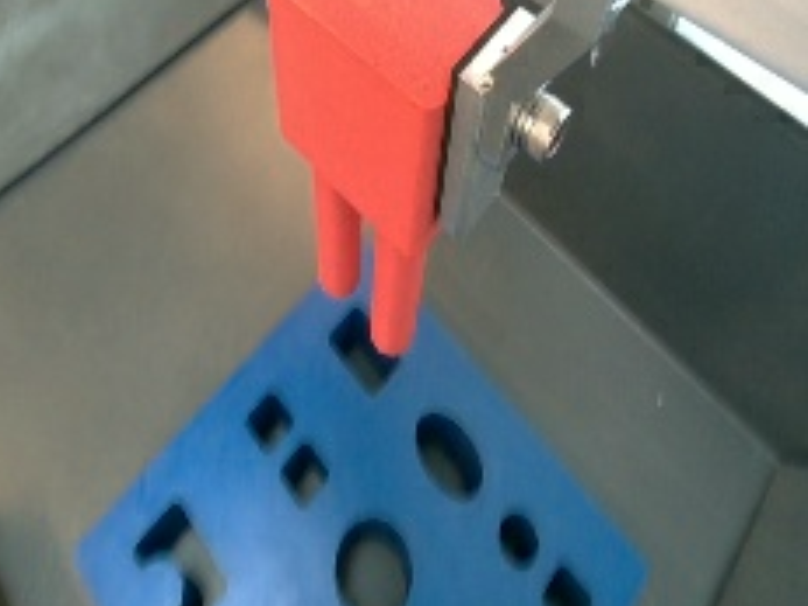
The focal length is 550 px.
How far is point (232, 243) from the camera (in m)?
0.443
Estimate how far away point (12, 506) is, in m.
0.360
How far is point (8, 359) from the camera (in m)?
0.402
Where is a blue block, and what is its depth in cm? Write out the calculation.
Location: (320, 453)
Edge pixels: (131, 486), (578, 486)
Size in the image = 578 - 131 = 447 px
True size ≈ 26.1 cm
Distance from the camera = focal length * true size / size in the image = 550 * 26.1 / 447 = 32.1 cm
